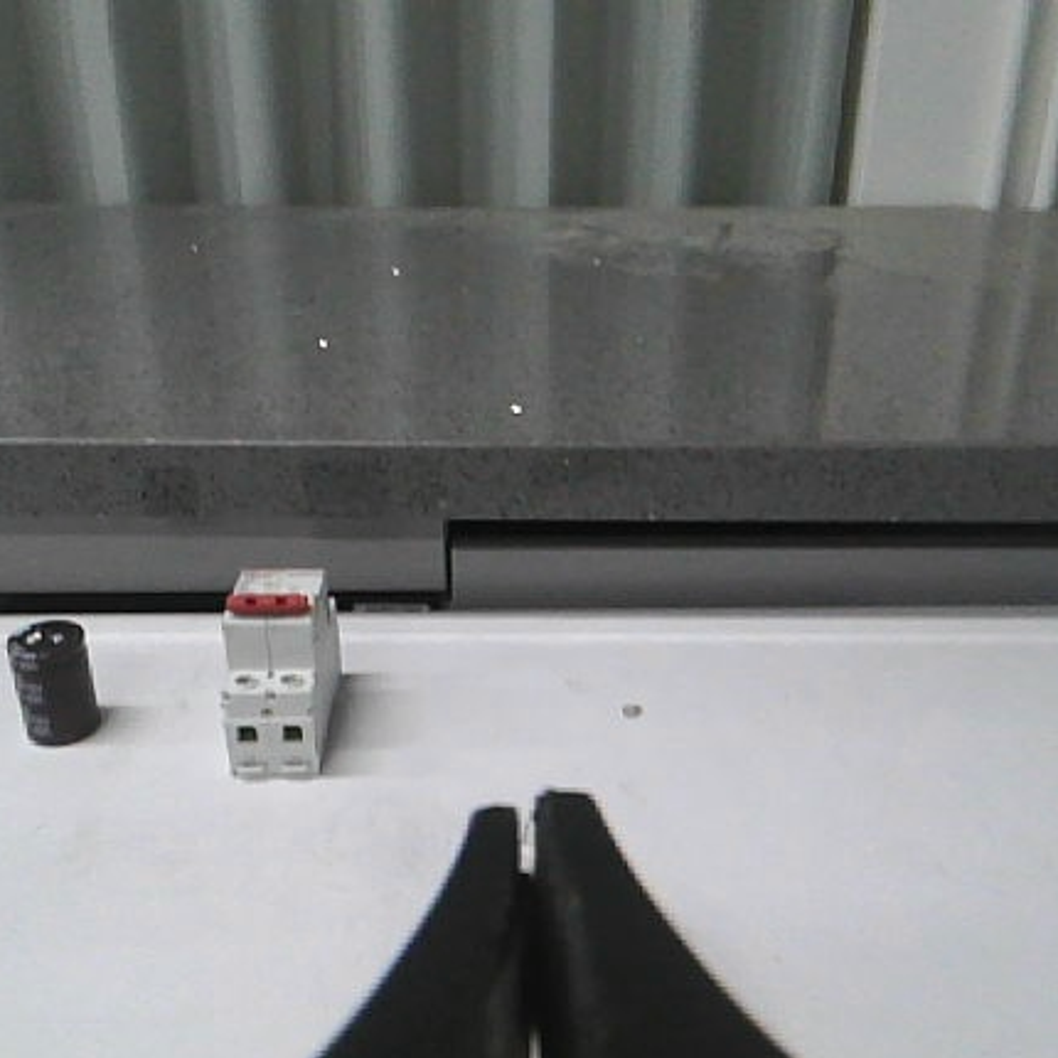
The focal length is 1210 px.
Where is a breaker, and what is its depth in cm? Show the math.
Position in the image: (279, 621)
Edges: (281, 572), (281, 776)
Apparent span = 776 - 572 = 204 px
Actual span ≈ 8.2 cm
Distance from the camera = focal length · actual span / apparent span = 1210 · 8.2 / 204 = 48.6 cm
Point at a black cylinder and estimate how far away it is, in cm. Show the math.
Position in the image: (50, 665)
Edges: (42, 623), (66, 744)
Apparent span = √((66 - 42)² + (744 - 623)²) = 123 px
Actual span ≈ 5.2 cm
Distance from the camera = focal length · actual span / apparent span = 1210 · 5.2 / 123 = 51.2 cm
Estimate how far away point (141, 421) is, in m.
0.58
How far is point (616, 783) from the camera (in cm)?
48.9
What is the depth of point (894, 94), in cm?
101.0
